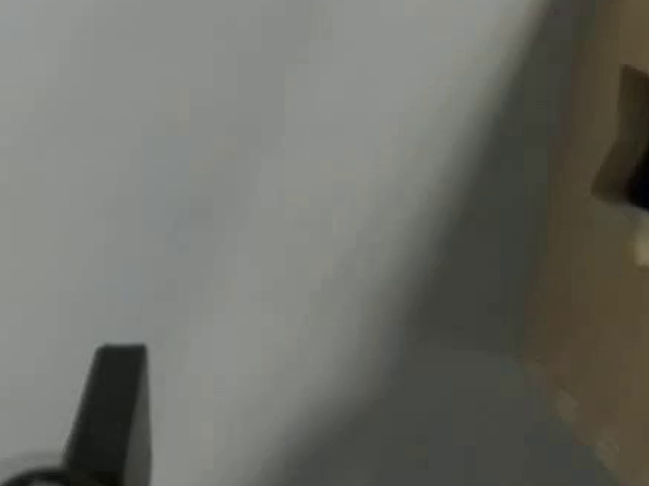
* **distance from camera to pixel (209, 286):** 27 centimeters
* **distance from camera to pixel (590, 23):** 26 centimeters
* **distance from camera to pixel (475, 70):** 26 centimeters
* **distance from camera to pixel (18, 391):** 26 centimeters
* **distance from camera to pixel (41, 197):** 25 centimeters
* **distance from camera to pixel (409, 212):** 27 centimeters
